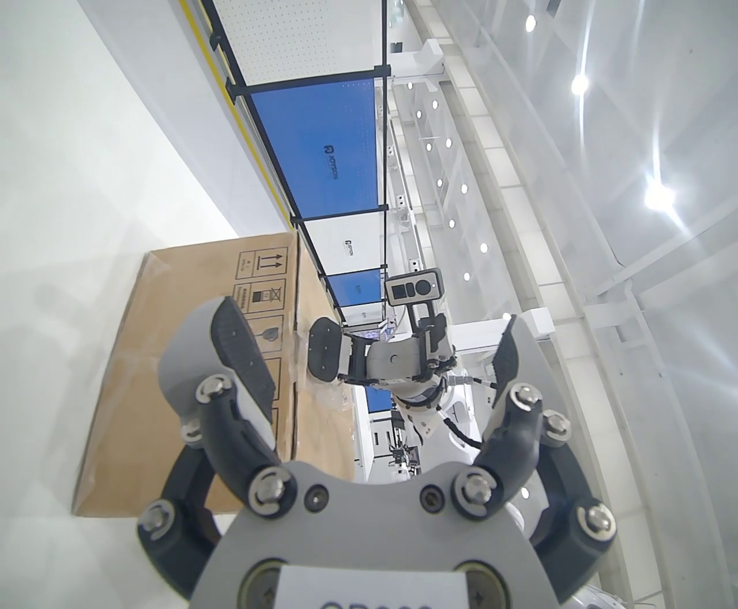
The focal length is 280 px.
### Tell me if the surface at <132, 309> is beyond 39 centimeters from the camera.
No

### Camera-to-surface at <300, 334> range? Measure in centimeters.
24 centimeters

### Of the two, the surface at <622, 420> and the surface at <577, 27>, which is closest to the camera?
The surface at <577, 27>

### The surface at <620, 387> — depth? Measure in centimeters.
461 centimeters

### For this image, determine the depth of the surface at <571, 101>. Measure in centimeters.
467 centimeters

### depth of the surface at <376, 84>
Measure in centimeters.
200 centimeters

### What's the as-the-crow-flies distance from the surface at <620, 387> to the surface at <300, 334>? Measure in centimeters.
635 centimeters

